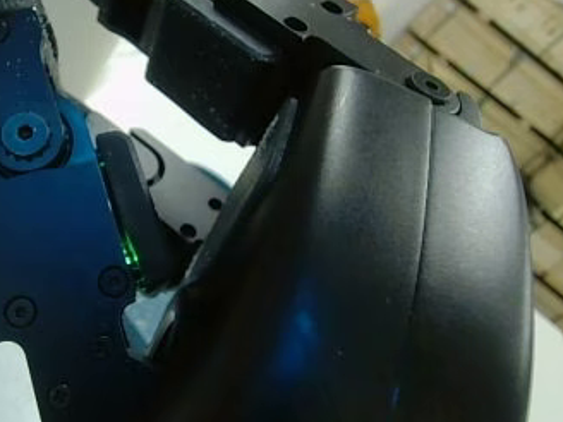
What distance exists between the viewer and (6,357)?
0.19 meters

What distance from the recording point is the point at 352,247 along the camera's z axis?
60 mm

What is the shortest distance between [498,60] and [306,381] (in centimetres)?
355.9

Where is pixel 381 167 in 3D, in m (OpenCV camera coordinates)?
(0.012, -0.006, 0.068)

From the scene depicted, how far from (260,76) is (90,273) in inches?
1.72

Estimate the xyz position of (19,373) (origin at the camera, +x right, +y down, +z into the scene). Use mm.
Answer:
(-100, 64, 187)

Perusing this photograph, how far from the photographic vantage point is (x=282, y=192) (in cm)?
6.3

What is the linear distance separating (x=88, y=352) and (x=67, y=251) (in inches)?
0.55

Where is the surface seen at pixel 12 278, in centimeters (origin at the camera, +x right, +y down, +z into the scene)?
(-3.6, 0.9, 6.4)

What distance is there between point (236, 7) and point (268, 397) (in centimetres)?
6.5

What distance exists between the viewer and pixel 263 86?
3.50 inches

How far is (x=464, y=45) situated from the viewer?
3.33 meters

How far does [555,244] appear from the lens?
3.37 m

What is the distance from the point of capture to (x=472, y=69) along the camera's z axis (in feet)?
10.95

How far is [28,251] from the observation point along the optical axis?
0.07 metres

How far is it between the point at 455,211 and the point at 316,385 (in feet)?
0.10

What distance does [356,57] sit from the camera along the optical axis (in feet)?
0.30
